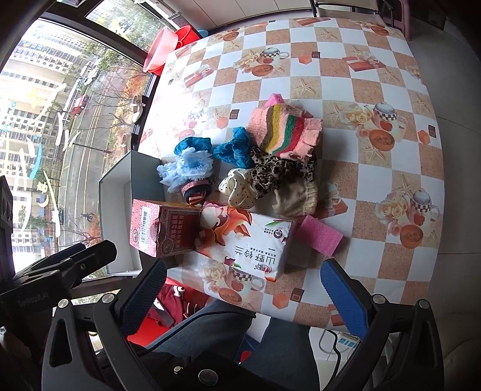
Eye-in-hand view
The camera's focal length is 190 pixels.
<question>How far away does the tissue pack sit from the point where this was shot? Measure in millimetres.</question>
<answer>272</answer>
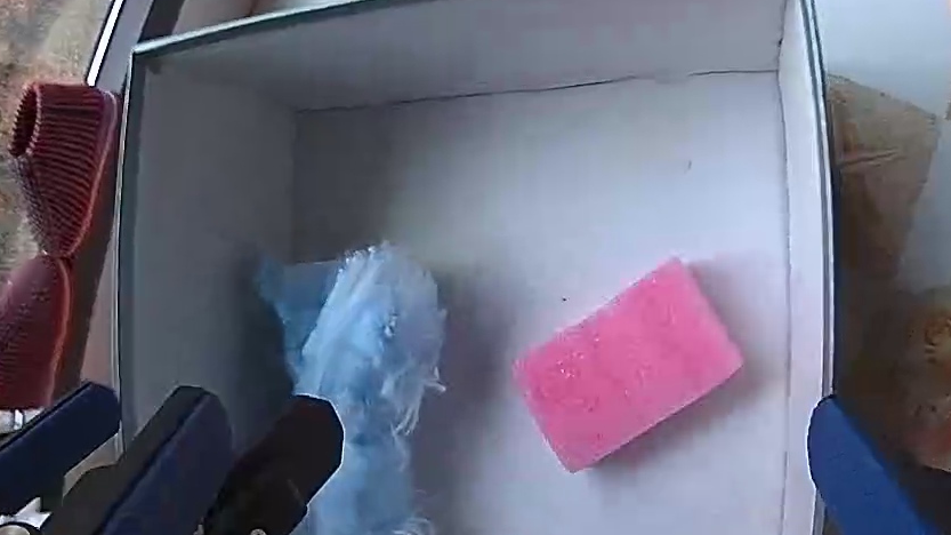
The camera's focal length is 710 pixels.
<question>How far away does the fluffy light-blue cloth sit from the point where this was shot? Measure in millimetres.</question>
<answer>221</answer>
